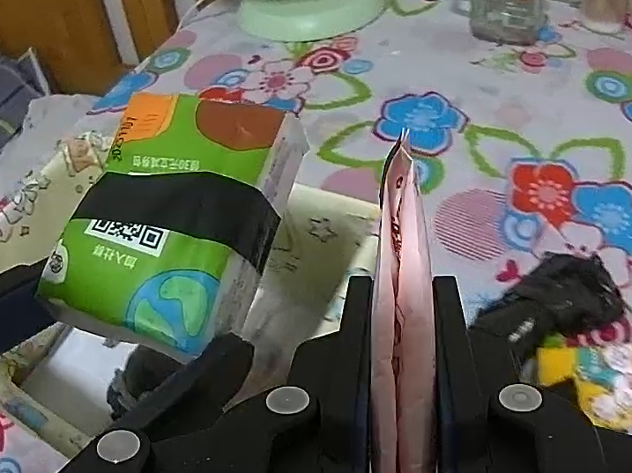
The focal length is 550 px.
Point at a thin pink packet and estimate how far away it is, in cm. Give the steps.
Pixel: (405, 351)
Edge pixels: (371, 375), (434, 375)
Size in pixels = 434 − 371 = 63 px
True size ≈ 1.0 cm
Depth = focal length × true size / size in pixels = 550 × 1.0 / 63 = 8.7 cm
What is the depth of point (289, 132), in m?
0.153
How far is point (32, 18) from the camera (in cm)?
86.5
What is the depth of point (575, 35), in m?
0.569
